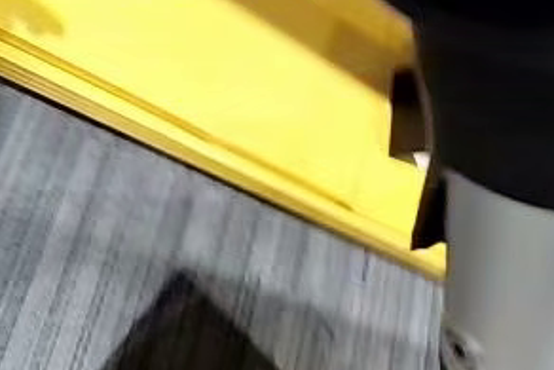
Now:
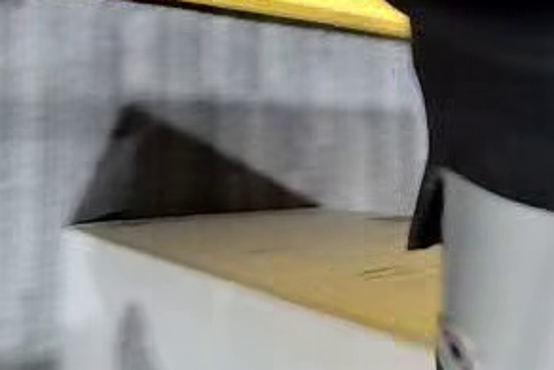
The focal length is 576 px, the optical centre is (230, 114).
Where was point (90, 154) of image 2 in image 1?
[134, 310]
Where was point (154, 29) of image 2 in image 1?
[217, 205]
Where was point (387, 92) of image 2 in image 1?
[415, 323]
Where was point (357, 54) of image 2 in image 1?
[392, 278]
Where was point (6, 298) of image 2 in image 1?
out of view
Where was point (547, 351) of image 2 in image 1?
on the gripper
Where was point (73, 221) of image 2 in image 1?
out of view
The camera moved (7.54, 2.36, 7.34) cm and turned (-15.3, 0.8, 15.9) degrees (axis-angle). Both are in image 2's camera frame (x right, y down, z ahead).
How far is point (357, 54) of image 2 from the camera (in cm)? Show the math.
In image 1: (392, 278)
Lens distortion: small
With the camera's turn undone = (392, 278) rotated by (15.3, -0.8, -15.9) degrees = (396, 74)
Parallax in x = 396 - 357 = 39 px
Pixels from centre = 396 - 230 = 166 px
Depth = (focal length × move right - pixels from centre × move ahead) / parallax = (576 × 7.54 - 166 × 7.34) / 39 = (4343.04 - 1218.44) / 39 = 3124.6 / 39 = 80.1 cm
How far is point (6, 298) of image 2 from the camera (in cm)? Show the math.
In image 1: out of view, so can't triangulate
Estimated depth ≈ 56.9 cm
